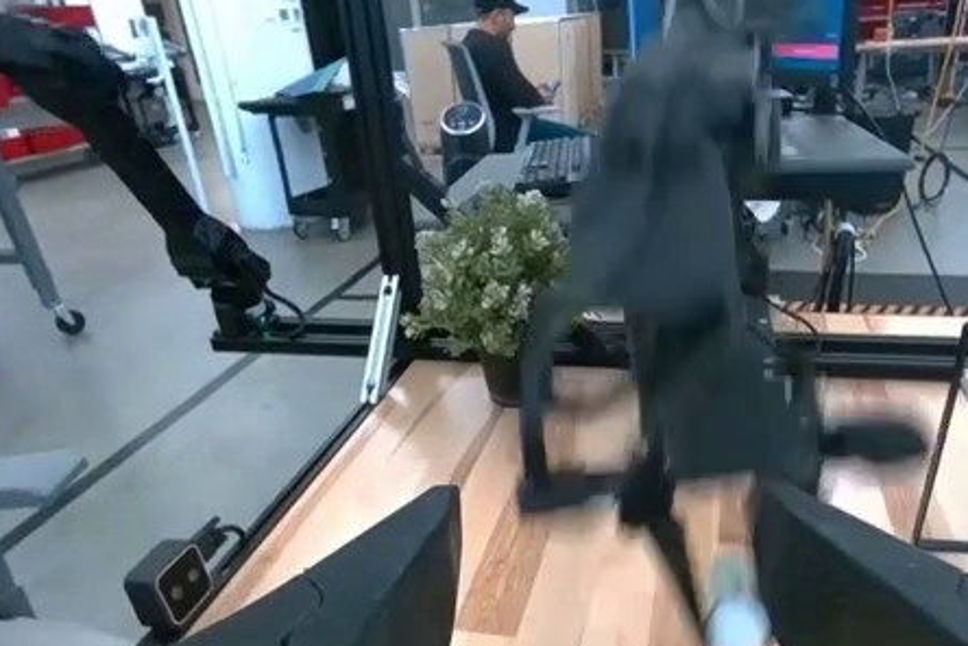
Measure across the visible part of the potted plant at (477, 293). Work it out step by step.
Real size ≈ 16.1 cm
Edge pixels: (455, 355), (514, 195)
Apparent size = sqrt((514 - 455)^2 + (355 - 195)^2) = 171 px
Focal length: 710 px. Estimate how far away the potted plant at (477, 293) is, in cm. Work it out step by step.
Distance from the camera = focal length * real size / apparent size = 710 * 16.1 / 171 = 66.8 cm
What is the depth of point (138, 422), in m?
2.618
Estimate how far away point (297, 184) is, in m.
4.495
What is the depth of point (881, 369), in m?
0.763
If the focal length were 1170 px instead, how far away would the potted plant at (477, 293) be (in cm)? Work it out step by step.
Distance from the camera = focal length * real size / apparent size = 1170 * 16.1 / 171 = 110.2 cm
